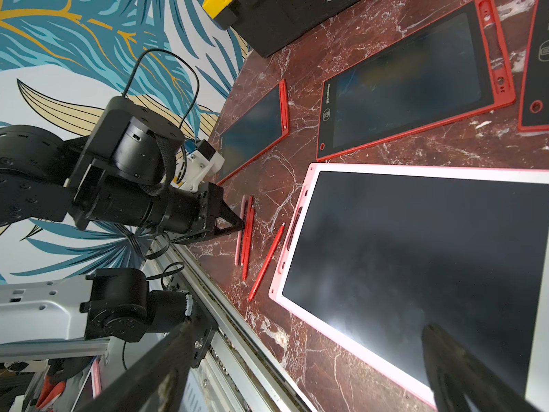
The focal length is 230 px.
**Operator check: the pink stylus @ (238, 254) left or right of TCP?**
Left.

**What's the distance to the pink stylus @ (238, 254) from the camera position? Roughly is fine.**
0.39 m.

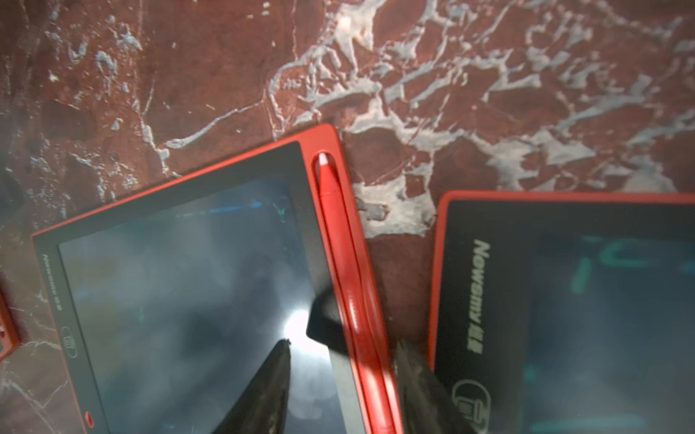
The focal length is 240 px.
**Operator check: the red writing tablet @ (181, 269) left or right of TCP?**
Left.

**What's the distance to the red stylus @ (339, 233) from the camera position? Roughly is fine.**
0.10 m.

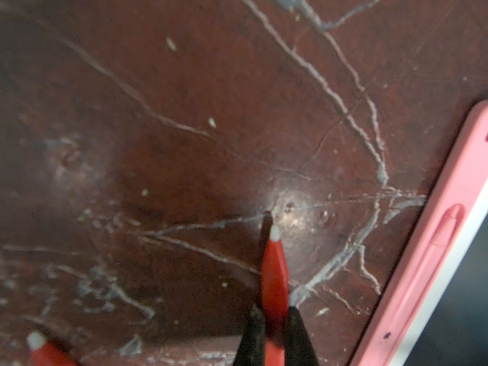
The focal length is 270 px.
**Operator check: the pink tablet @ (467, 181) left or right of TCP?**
Right.

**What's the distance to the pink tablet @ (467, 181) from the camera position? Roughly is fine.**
0.09 m.

